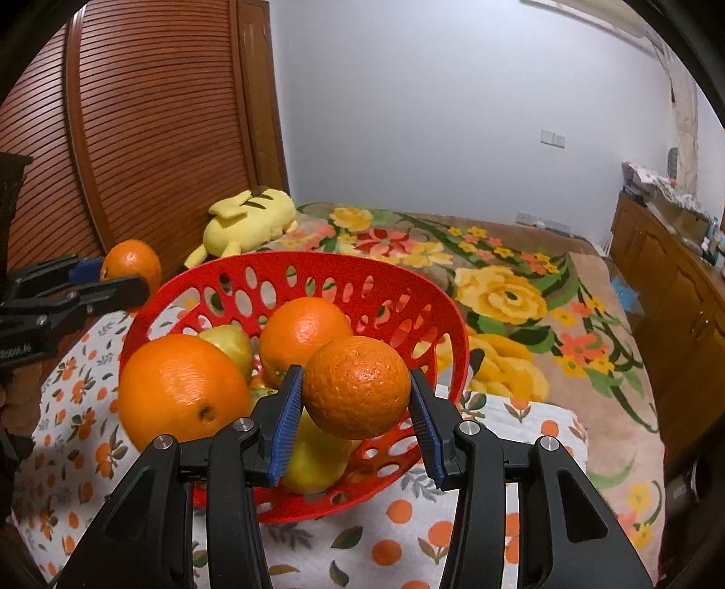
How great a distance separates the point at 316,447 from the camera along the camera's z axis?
0.409ft

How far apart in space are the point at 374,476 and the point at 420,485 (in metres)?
0.09

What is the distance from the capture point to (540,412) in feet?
0.66

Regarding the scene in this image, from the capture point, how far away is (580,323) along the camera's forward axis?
2.050 feet

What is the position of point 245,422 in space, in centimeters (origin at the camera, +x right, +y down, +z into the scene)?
(-3.4, 3.8, 7.6)

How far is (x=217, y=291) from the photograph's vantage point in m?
0.25

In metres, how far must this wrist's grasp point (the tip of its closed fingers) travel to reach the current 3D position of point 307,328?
0.08

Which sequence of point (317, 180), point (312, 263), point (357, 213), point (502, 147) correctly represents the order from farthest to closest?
point (317, 180) > point (502, 147) > point (357, 213) > point (312, 263)

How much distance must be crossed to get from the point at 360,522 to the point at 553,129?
1999 mm

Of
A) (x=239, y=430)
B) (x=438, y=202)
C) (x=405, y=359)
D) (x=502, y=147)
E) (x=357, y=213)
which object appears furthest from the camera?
(x=438, y=202)

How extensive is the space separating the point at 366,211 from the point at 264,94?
1.30 metres

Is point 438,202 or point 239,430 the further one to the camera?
point 438,202

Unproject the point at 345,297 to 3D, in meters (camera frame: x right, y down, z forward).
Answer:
(-0.009, -0.003, 0.269)

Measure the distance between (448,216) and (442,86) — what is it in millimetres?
969

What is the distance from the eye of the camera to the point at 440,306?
0.19 m

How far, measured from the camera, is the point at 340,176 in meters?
1.98

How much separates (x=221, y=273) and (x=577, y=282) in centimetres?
105.9

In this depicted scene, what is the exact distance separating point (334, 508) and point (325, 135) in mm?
2159

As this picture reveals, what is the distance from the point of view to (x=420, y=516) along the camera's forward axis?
152 mm

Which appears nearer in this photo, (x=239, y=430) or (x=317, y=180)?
(x=239, y=430)

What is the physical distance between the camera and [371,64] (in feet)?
4.40

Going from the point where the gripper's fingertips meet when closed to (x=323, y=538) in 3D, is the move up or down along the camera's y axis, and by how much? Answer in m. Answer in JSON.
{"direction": "down", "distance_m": 0.130}

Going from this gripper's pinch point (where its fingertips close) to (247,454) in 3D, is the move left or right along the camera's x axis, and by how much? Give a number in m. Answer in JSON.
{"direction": "left", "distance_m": 0.032}

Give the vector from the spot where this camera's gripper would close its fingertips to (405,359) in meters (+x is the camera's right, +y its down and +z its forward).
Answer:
(0.037, 0.009, 0.079)

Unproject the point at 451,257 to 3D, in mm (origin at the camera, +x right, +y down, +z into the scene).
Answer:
(337, -153, 939)

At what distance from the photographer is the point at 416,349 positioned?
8.46 inches

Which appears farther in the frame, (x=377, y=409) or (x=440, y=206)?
(x=440, y=206)
